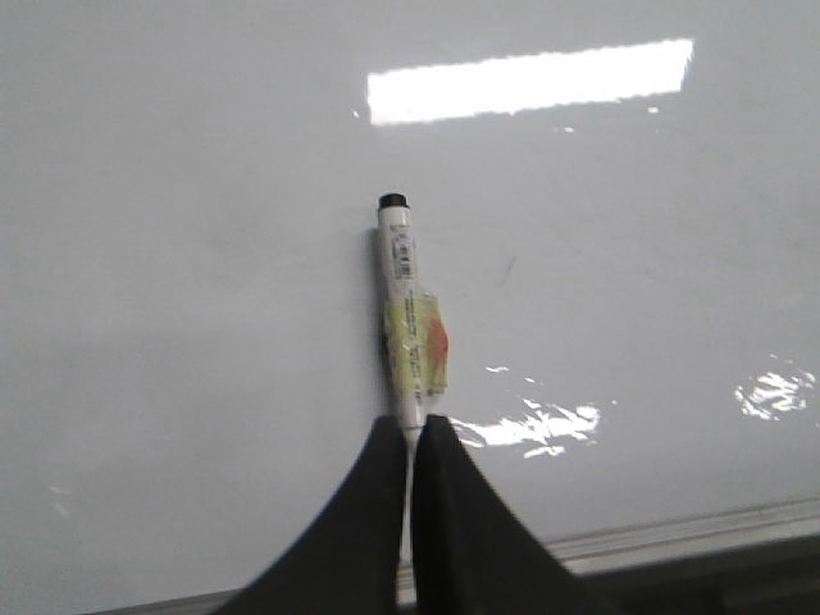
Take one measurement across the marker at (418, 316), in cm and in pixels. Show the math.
Actual span ~ 2.7 cm
Edges: (384, 321), (438, 314)
Span in the image = sqrt((438 - 384)**2 + (321 - 314)**2) = 54 px
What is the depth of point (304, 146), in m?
0.320
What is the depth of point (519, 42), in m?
0.339
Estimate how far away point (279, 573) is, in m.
0.067
